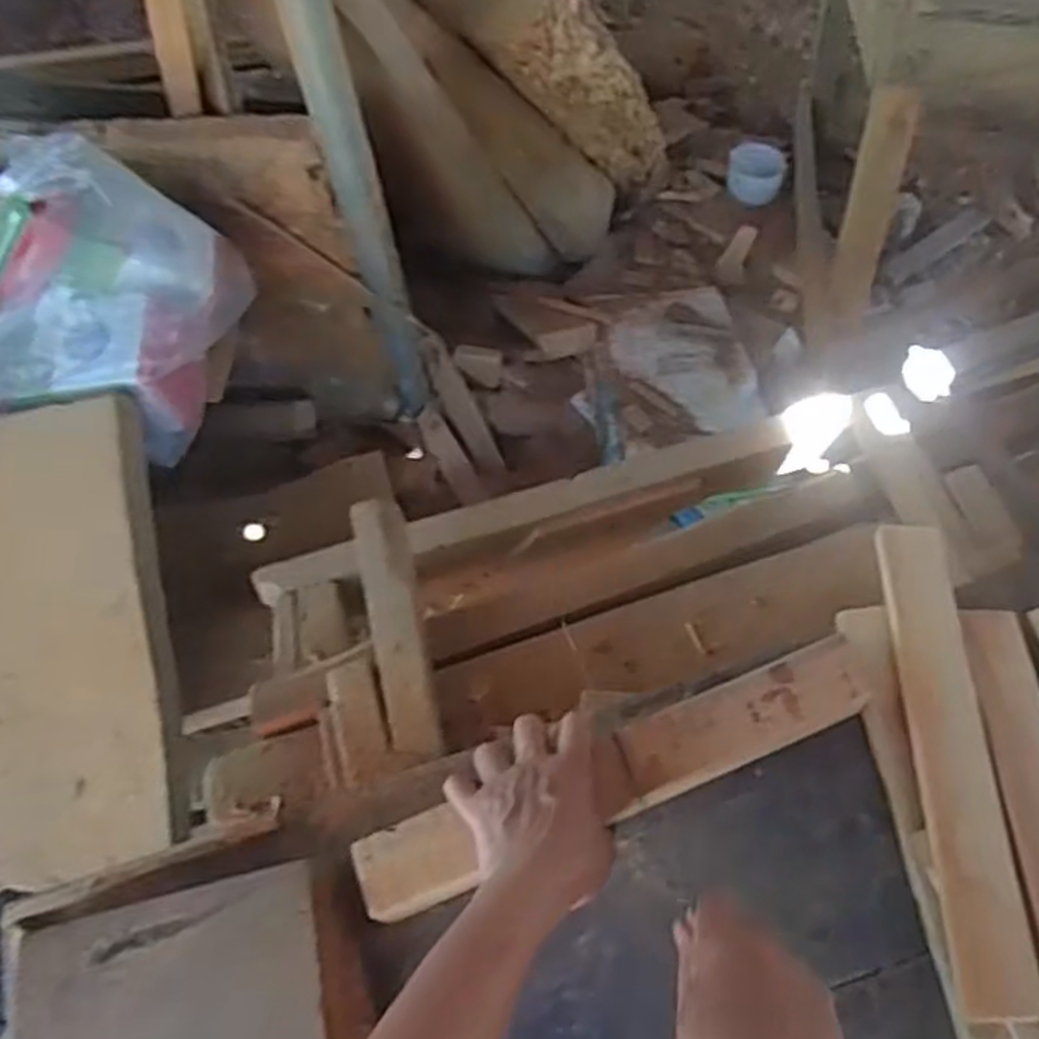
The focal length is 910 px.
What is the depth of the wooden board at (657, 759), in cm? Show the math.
Opposite edges: (361, 889), (860, 667)
Physical size ≈ 34.9 cm
Apparent size = √((860 - 361)² + (889 - 667)²) = 546 px
Distance from the camera = focal length · physical size / apparent size = 910 · 34.9 / 546 = 58.2 cm
